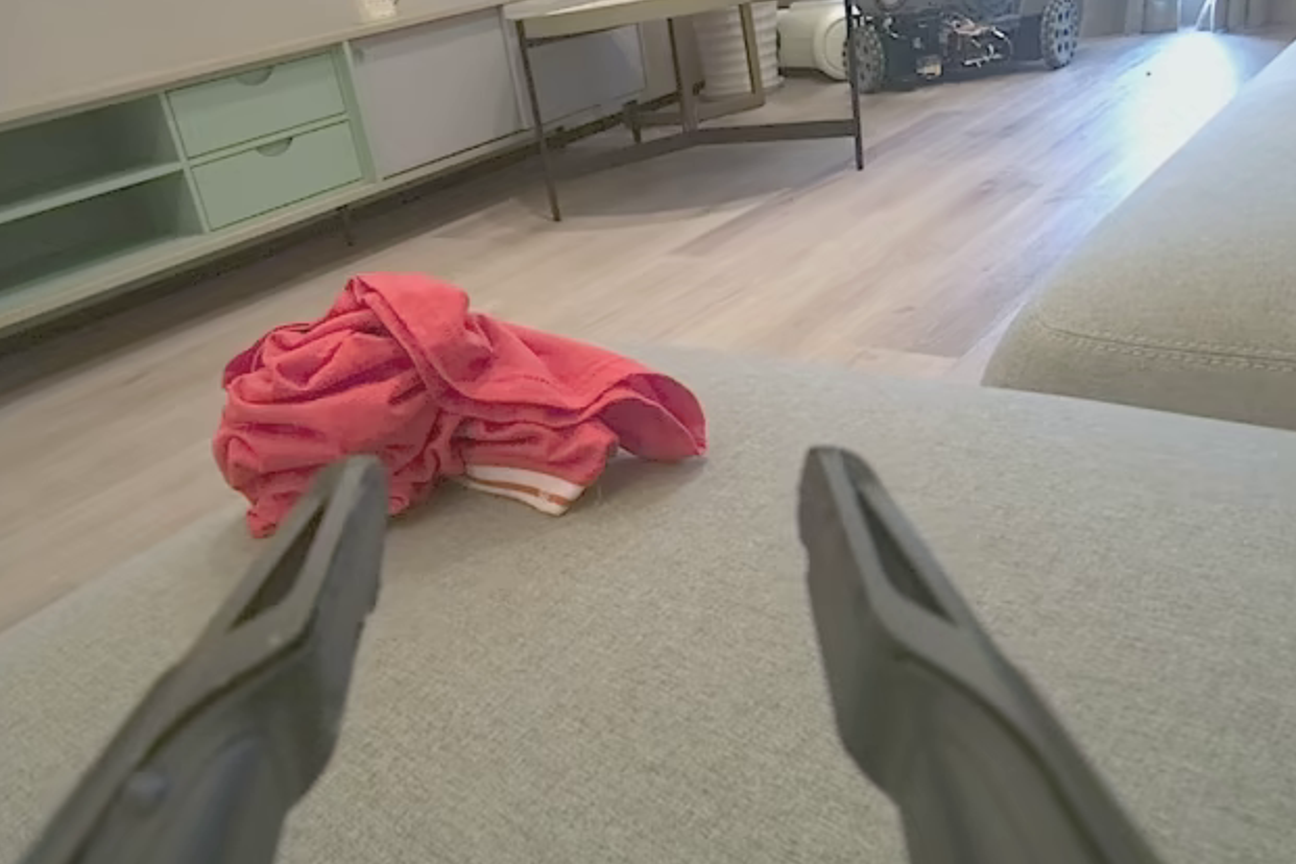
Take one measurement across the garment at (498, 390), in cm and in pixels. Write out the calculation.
Actual size: about 18.2 cm
Edges: (225, 411), (670, 378)
Size in pixels = sqrt((670 - 225)^2 + (411 - 378)^2) = 446 px
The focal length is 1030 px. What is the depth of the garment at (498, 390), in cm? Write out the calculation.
Distance from the camera = focal length * actual size / size in pixels = 1030 * 18.2 / 446 = 42.0 cm
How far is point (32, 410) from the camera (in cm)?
183.8
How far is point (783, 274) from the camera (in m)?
1.779
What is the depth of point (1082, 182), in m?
1.980
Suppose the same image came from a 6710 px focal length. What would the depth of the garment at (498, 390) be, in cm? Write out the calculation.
Distance from the camera = focal length * actual size / size in pixels = 6710 * 18.2 / 446 = 273.8 cm
